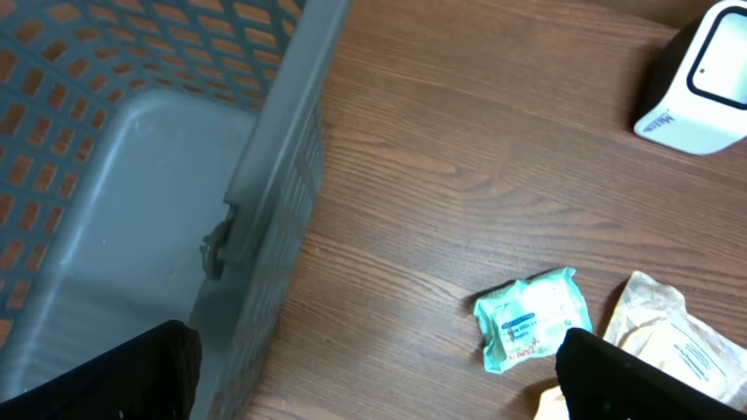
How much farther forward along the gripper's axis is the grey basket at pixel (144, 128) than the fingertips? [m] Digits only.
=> 0.326
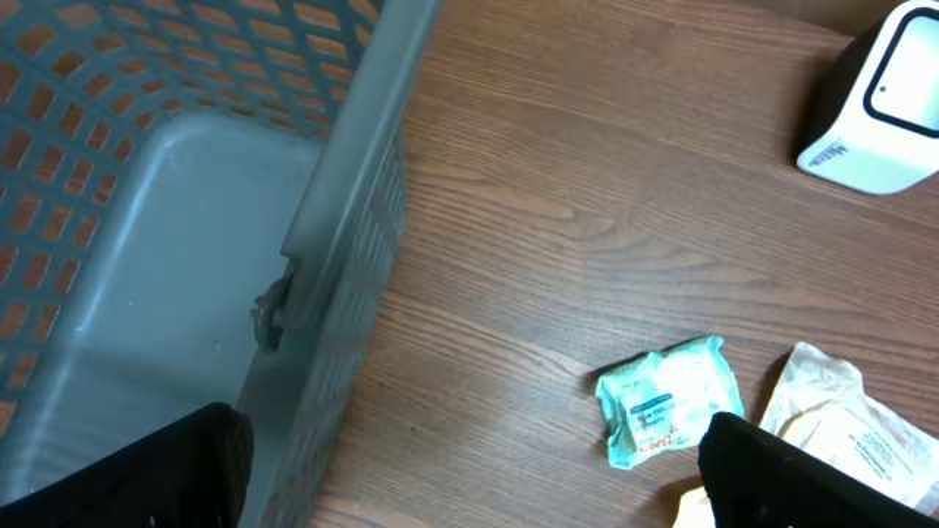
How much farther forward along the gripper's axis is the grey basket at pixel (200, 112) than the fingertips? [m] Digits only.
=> 0.342
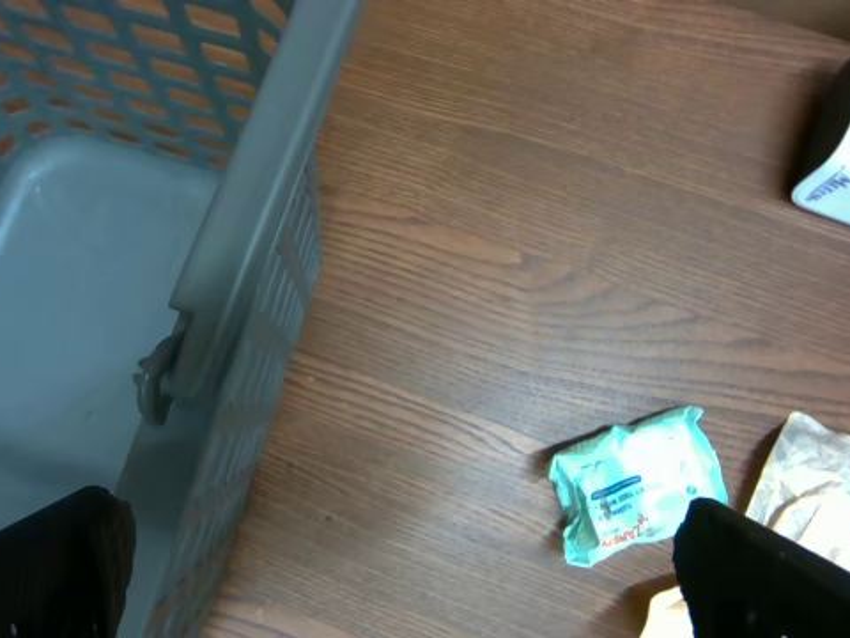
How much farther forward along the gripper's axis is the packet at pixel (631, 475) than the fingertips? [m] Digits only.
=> 0.215
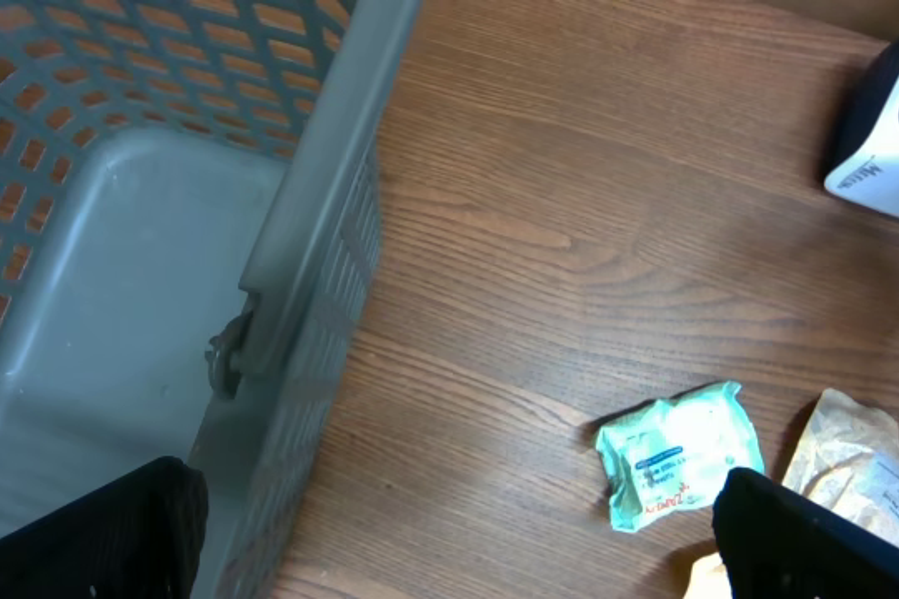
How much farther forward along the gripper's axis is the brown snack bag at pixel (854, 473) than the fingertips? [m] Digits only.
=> 0.202
